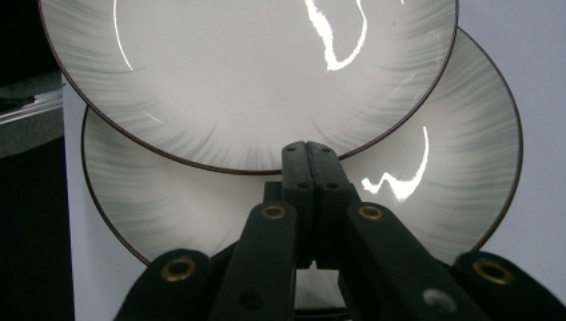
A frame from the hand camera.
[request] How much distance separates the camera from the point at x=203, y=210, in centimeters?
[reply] About 11.4 centimeters.
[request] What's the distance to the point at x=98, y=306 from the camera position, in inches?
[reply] About 4.4 inches.
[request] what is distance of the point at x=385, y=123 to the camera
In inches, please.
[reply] About 4.9 inches.
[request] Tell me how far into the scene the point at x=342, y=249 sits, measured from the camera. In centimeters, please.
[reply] About 7.0 centimeters.
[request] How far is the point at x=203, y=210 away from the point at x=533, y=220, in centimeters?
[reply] About 14.5 centimeters.
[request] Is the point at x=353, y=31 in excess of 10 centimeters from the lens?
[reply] Yes.
